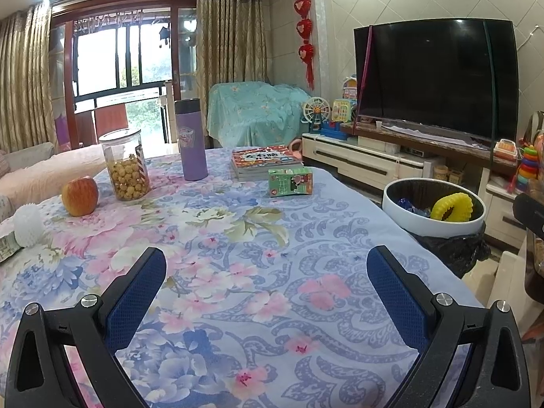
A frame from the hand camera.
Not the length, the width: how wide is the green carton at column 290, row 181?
roughly 4.9cm

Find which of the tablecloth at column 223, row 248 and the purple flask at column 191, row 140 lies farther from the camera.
the purple flask

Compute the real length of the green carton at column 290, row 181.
roughly 8.3cm

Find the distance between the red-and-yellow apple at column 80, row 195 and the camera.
roughly 39.6cm

